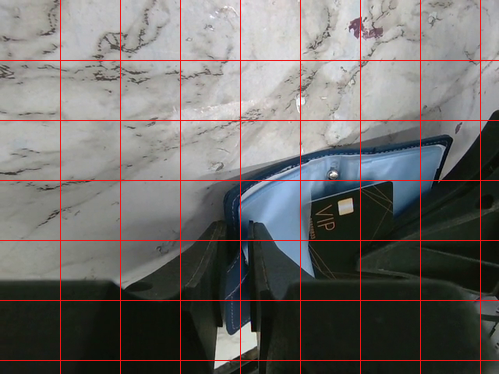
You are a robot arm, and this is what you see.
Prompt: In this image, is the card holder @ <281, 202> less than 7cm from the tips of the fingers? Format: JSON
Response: {"answer": true}

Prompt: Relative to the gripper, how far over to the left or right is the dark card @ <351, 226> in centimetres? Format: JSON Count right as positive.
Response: {"right_cm": 6.8}

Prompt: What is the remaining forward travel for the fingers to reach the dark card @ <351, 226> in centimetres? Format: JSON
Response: {"answer_cm": 2.2}

